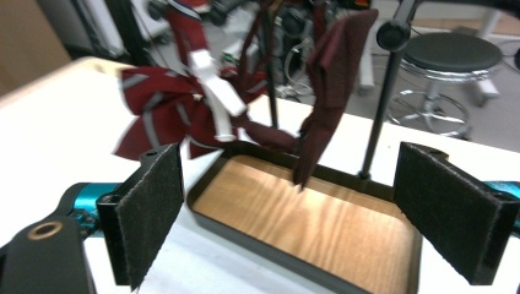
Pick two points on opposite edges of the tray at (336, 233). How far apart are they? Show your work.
Real size: about 20.2 cm
Edge pixels: (209, 167), (417, 270)
Size in the image = sqrt((417 - 209)^2 + (270 - 167)^2) = 232 px
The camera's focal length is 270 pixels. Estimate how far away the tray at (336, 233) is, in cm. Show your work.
Depth = focal length * real size / size in the image = 270 * 20.2 / 232 = 23.5 cm
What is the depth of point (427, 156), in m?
0.083
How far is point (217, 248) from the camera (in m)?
0.241
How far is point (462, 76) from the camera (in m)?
0.826
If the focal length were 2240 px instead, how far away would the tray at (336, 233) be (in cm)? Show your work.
Depth = focal length * real size / size in the image = 2240 * 20.2 / 232 = 195.0 cm
